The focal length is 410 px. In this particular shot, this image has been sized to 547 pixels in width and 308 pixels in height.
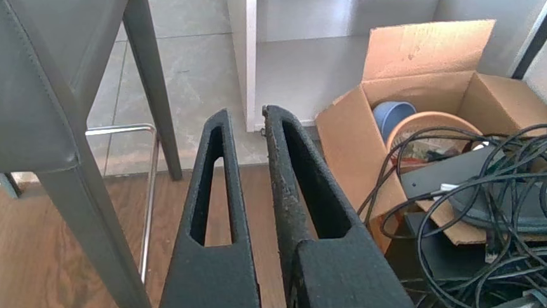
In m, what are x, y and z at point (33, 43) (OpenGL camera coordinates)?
(-0.148, 0.068, -0.234)

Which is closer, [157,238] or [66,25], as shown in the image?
[66,25]

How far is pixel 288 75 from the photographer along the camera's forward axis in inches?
41.21

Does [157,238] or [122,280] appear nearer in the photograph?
[122,280]

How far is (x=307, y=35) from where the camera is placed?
1.160 meters

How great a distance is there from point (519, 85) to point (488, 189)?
400mm

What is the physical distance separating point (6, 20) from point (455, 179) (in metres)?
0.672

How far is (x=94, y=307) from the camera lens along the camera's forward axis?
29.87 inches

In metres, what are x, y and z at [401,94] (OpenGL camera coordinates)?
(0.264, 0.126, -0.897)

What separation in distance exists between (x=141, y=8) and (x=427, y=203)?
0.530m

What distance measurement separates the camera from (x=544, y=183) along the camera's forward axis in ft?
1.840

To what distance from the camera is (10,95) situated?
24.8cm

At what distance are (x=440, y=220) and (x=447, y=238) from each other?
0.093 ft

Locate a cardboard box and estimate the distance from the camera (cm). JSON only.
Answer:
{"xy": [438, 90], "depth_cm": 90.4}

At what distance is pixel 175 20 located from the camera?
1431mm

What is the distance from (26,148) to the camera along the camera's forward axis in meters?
0.285

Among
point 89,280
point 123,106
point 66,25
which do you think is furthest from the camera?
point 123,106

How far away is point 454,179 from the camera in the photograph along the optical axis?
0.706m
